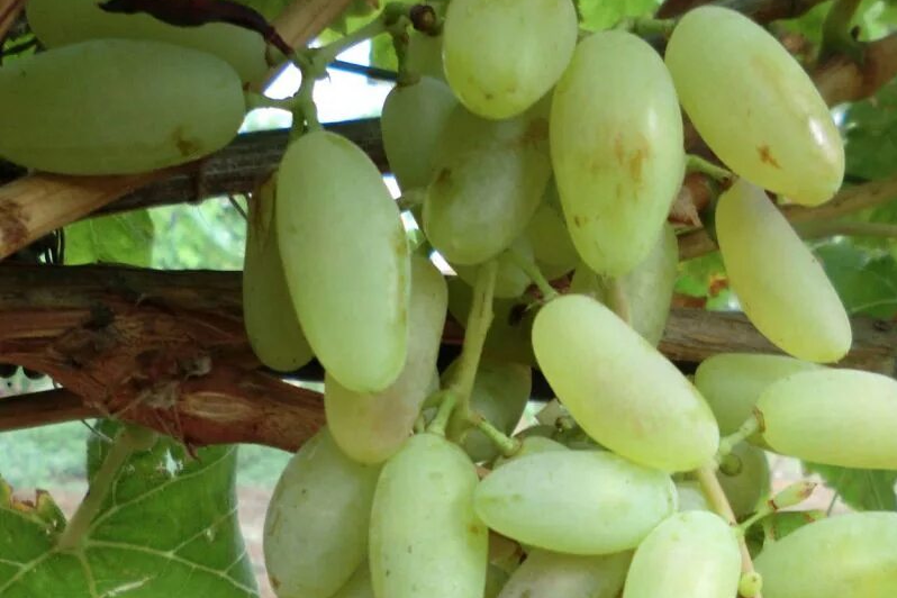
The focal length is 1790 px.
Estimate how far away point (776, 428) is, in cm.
26.1
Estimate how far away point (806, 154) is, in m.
0.249
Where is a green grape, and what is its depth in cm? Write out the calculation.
Pixel: (344, 260)
Edge pixels: (317, 129), (373, 390)
Size in pixels = √((373 − 317)² + (390 − 129)²) = 267 px
Real size ≈ 3.7 cm
Depth = focal length × real size ÷ size in pixels = 1790 × 3.7 ÷ 267 = 24.8 cm
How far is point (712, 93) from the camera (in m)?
0.256
